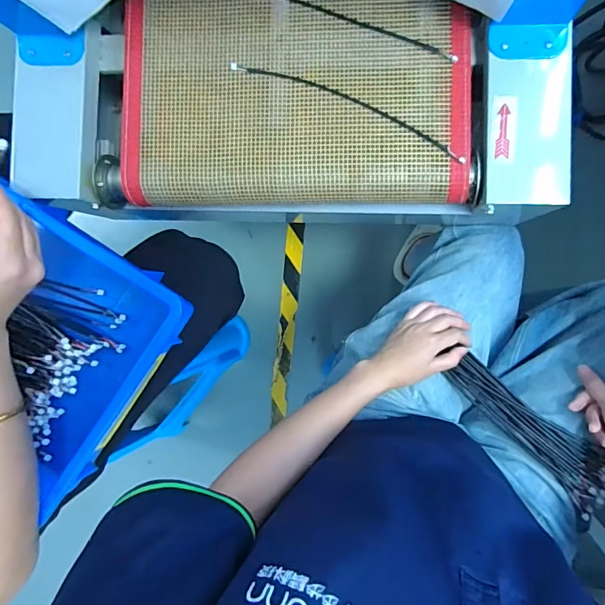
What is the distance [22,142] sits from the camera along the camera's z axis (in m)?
0.507

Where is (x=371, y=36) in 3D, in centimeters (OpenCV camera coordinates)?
(7.7, -29.6, 43.0)

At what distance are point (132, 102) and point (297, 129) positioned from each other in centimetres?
19.0

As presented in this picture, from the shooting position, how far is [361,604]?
0.796 ft

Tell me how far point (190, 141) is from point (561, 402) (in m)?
0.527

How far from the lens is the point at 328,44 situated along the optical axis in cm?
44.1

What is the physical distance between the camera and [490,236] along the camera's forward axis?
21.45 inches

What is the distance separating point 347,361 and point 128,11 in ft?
1.640

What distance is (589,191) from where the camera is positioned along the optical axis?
0.925 metres

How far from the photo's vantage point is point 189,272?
60.8 cm

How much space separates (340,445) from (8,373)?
329mm

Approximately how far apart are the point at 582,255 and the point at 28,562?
114.9 cm

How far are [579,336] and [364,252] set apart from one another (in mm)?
572

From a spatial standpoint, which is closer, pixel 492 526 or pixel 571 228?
pixel 492 526

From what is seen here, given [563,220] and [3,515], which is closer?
[3,515]

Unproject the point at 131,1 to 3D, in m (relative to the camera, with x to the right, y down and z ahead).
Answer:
(-0.195, -0.349, 0.474)

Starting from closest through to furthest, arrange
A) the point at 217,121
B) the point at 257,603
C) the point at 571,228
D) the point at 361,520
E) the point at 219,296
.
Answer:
the point at 257,603 → the point at 361,520 → the point at 217,121 → the point at 219,296 → the point at 571,228

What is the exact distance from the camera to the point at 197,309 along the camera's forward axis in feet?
2.052

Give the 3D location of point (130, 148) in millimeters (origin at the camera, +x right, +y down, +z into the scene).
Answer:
(-194, -179, 488)

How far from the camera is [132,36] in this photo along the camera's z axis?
47.9cm

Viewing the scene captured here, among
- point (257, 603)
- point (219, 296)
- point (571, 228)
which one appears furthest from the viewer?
point (571, 228)

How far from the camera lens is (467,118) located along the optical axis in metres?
0.409
